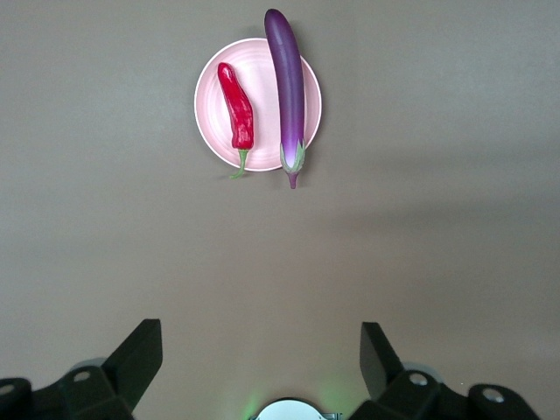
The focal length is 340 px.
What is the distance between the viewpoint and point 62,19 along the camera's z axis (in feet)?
1.727

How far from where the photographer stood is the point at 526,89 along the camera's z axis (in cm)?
52.4

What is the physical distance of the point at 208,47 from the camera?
0.529 meters

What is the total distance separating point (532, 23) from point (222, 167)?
52.0 centimetres

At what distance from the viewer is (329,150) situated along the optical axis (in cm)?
55.8

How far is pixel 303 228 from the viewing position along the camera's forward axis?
0.590 metres

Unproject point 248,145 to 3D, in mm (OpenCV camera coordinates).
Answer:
(-52, -106, 527)

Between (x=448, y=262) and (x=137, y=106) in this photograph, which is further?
(x=448, y=262)

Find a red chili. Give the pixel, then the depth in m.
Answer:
[236,108], 0.509 m

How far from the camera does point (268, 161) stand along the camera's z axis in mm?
556

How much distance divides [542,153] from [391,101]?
26.2 cm

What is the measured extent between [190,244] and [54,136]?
291 mm

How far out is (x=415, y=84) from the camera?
528 mm

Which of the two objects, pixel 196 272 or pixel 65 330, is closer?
pixel 196 272

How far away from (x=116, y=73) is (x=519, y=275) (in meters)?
0.765

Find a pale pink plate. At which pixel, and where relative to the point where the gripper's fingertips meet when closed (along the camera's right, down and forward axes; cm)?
[210,118], offset (-10.5, -21.4, 37.6)

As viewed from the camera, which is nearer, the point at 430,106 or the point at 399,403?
the point at 399,403

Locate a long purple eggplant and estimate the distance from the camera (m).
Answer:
(287, 79), 0.470 m

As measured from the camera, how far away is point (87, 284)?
2.076ft

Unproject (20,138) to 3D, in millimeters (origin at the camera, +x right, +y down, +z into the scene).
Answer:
(-446, -128, 572)
